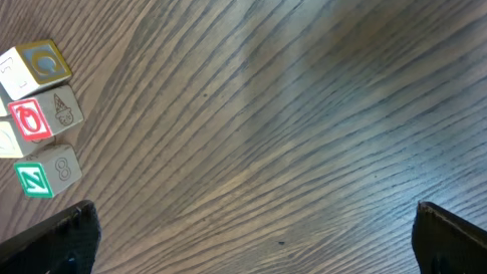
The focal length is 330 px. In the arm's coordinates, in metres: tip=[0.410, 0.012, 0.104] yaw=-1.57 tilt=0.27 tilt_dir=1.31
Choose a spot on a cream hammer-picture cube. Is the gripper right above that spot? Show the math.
Cream hammer-picture cube: at (30, 67)
Spot straight below the gripper: (303, 96)
Gap right in the image ≈ -0.177 m
Gap up in the image ≈ 0.010 m
Image right, in the arm's axes = (cos(yaw), sin(yaw)) = (cos(-1.57), sin(-1.57)) = (0.001, -1.000)
Image up, in the arm's axes = (-sin(yaw), cos(yaw)) = (1.000, 0.001)
Move = gap right × image right + gap up × image up = -0.177 × (0.001, -1.000) + 0.010 × (1.000, 0.001) = (0.010, 0.177) m
Target = tip + move = (0.410, 0.012) + (0.010, 0.177) = (0.420, 0.189) m
Length of the move = √(0.010² + 0.177²) = 0.177 m
Lined up (within 0.02 m)? 0.177 ≥ 0.02, so no
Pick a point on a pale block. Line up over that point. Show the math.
Pale block: at (48, 170)
Spot straight below the gripper: (303, 96)
Gap right in the image ≈ -0.189 m
Gap up in the image ≈ -0.073 m
Image right, in the arm's axes = (cos(yaw), sin(yaw)) = (cos(-1.57), sin(-1.57)) = (0.001, -1.000)
Image up, in the arm's axes = (-sin(yaw), cos(yaw)) = (1.000, 0.001)
Move = gap right × image right + gap up × image up = -0.189 × (0.001, -1.000) + (-0.073) × (1.000, 0.001) = (-0.073, 0.189) m
Target = tip + move = (0.410, 0.012) + (-0.073, 0.189) = (0.337, 0.201) m
Length of the move = √((-0.073)² + 0.189²) = 0.203 m
Lined up before the move (within 0.02 m)? 0.203 ≥ 0.02, so no
